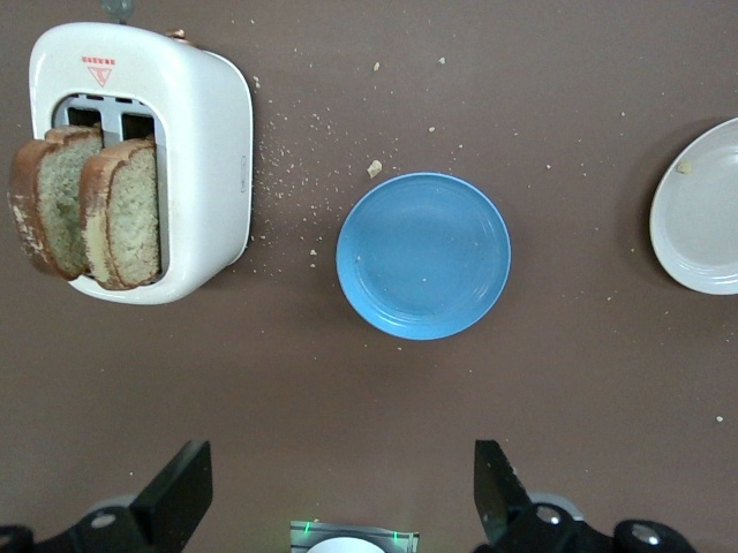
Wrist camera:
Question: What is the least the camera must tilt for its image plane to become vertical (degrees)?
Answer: Approx. 72 degrees.

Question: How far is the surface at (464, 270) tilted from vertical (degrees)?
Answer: Approx. 83 degrees.

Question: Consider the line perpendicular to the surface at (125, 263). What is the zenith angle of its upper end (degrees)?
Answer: Approx. 86 degrees.

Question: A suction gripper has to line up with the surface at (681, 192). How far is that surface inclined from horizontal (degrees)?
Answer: Approx. 5 degrees.

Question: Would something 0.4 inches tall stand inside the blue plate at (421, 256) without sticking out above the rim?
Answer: Yes.

